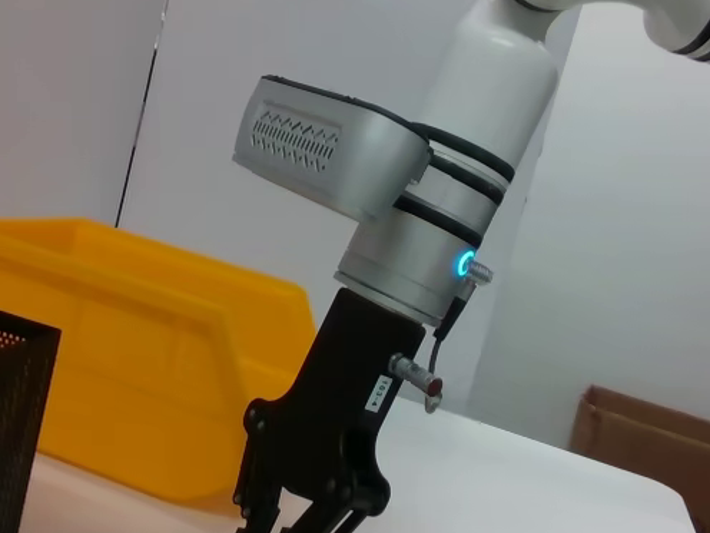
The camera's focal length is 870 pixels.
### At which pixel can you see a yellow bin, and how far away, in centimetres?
(100,348), 49.1 centimetres

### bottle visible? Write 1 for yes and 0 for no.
0

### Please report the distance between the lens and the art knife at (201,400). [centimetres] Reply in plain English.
I can't find the art knife in this picture.

